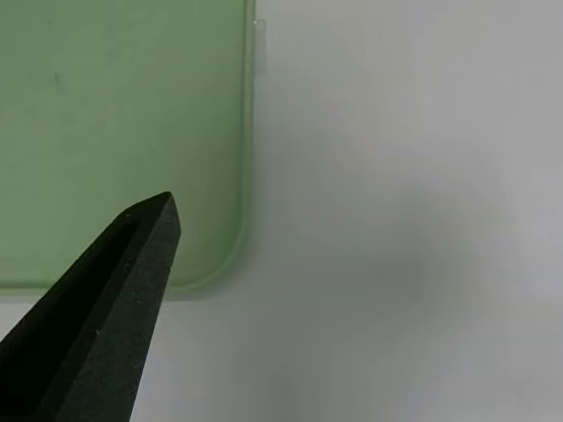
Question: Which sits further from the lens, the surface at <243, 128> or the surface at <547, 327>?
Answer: the surface at <243, 128>

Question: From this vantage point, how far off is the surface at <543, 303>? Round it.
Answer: roughly 28 centimetres

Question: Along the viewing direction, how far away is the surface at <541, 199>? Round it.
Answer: roughly 29 centimetres

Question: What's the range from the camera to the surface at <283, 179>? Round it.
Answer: roughly 33 centimetres

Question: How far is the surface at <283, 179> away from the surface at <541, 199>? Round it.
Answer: roughly 12 centimetres

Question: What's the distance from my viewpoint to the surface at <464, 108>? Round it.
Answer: roughly 31 centimetres

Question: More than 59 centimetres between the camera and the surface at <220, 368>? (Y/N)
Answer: N

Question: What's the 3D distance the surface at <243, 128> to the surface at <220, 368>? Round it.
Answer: roughly 12 centimetres

